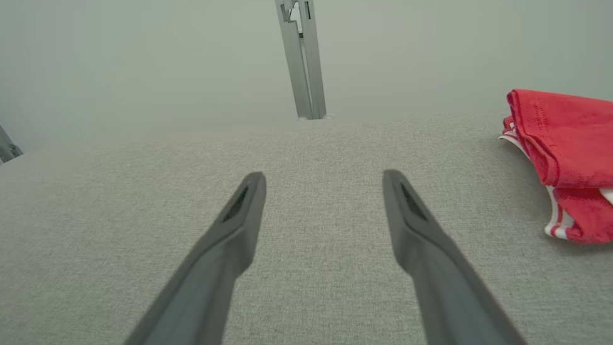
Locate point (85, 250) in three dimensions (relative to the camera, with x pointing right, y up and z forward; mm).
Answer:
(-209, -74, 294)

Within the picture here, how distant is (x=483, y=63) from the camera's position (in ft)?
2.139

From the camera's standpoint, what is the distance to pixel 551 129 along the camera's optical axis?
0.266 metres

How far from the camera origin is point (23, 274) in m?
0.282

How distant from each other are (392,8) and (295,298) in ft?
2.003

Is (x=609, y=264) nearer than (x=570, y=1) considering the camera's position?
Yes

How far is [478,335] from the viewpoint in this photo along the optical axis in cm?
5.8

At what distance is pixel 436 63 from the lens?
26.26 inches

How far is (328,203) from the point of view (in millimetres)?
293

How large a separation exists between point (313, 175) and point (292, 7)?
47.5 centimetres

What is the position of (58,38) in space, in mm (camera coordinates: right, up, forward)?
(-638, 345, 763)

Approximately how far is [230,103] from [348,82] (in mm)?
310

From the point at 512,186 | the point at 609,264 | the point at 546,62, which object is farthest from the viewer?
the point at 546,62

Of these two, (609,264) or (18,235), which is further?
(18,235)

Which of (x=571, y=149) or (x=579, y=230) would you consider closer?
(x=579, y=230)

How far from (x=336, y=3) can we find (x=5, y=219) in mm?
647

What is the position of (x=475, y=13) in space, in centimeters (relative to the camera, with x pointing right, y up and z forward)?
(34.1, 32.2, 59.9)

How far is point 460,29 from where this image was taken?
621 millimetres

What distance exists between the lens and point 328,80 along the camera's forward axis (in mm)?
728

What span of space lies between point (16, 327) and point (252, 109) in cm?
63.8

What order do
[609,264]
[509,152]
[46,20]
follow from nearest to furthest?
[609,264], [509,152], [46,20]

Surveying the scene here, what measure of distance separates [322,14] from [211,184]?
480mm

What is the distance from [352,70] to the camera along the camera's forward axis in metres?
0.706
